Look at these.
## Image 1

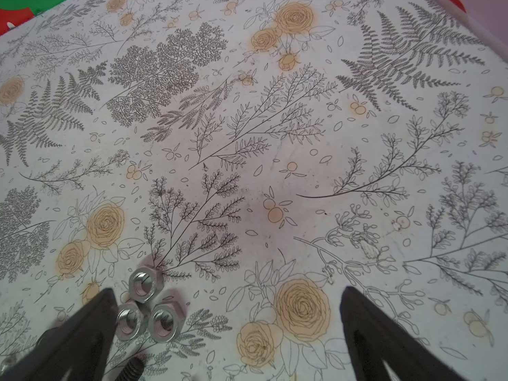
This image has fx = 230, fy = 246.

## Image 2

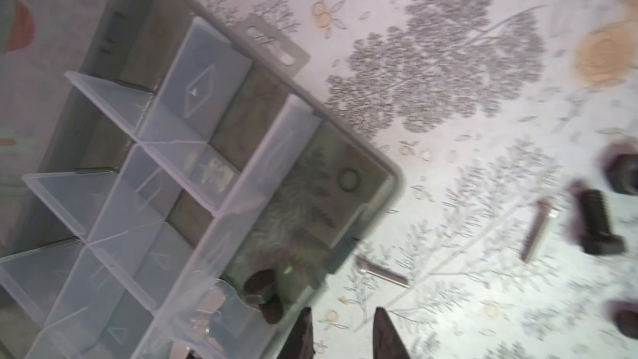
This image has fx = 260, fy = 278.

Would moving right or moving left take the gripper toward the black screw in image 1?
left
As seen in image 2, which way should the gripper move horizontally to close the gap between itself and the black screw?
right
